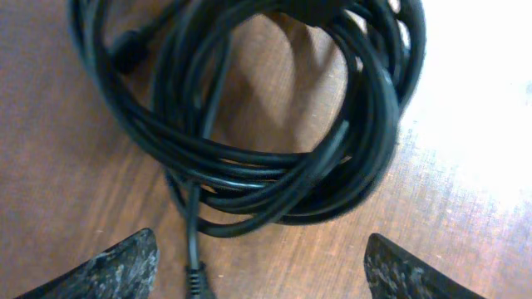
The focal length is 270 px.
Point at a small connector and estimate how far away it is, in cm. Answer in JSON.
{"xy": [128, 51], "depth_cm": 14.3}
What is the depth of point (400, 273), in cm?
7.4
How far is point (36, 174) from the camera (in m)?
0.14
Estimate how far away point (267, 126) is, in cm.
14.5
